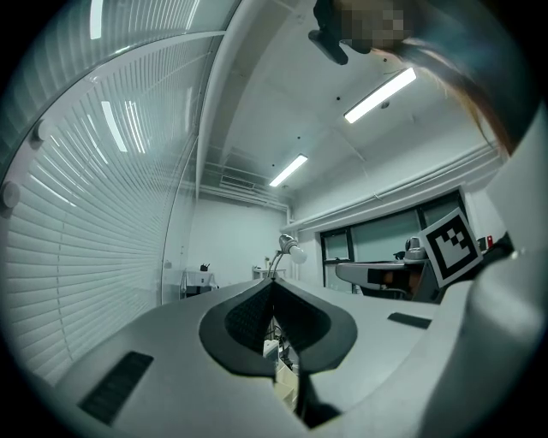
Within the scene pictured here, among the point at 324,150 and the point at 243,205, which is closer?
the point at 324,150

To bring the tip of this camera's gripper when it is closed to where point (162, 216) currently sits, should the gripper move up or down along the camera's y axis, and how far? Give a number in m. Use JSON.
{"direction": "up", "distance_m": 0.050}

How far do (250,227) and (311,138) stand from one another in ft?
9.490

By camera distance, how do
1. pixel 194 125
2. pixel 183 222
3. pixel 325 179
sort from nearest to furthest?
pixel 194 125
pixel 183 222
pixel 325 179

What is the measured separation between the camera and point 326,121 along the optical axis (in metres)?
2.052

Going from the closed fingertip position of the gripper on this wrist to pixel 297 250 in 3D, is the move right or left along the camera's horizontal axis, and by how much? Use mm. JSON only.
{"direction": "right", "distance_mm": 67}

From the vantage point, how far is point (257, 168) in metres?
3.449

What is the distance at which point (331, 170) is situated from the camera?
3337 millimetres

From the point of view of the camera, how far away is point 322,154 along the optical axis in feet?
9.327

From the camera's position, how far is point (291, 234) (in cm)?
437.9

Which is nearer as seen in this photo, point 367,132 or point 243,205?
point 367,132

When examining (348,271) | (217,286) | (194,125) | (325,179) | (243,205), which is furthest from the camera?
(243,205)

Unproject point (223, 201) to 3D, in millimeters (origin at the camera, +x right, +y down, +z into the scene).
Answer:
(-1434, -443, 3665)

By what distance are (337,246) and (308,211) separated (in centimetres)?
132.9

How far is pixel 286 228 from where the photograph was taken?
13.283 ft

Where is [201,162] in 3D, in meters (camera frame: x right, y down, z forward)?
(-1.389, -1.051, 2.248)

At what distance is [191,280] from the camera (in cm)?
227.7

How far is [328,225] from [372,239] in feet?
3.781

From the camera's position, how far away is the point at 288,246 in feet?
1.328

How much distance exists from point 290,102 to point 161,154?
7.175 ft

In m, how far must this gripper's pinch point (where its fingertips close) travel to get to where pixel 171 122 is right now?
0.943

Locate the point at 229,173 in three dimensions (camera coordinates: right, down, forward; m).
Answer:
(-1.236, -1.257, 3.547)

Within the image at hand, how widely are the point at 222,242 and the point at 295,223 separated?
2127mm

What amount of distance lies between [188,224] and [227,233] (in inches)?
49.26

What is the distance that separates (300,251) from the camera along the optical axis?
0.380 meters

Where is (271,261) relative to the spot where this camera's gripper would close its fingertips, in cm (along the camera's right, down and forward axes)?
(-5.8, 136.6, 383.3)

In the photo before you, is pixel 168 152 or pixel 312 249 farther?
pixel 312 249
